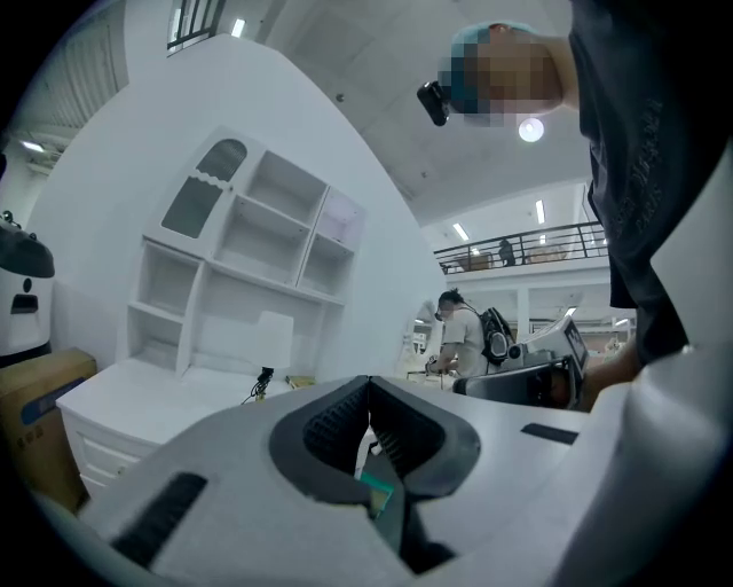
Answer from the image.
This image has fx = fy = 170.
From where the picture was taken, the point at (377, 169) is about 1.57 metres away.
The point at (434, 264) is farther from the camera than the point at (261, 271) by 1.27 metres.
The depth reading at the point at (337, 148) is 1.24 metres.
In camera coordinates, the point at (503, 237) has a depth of 3.68 metres.
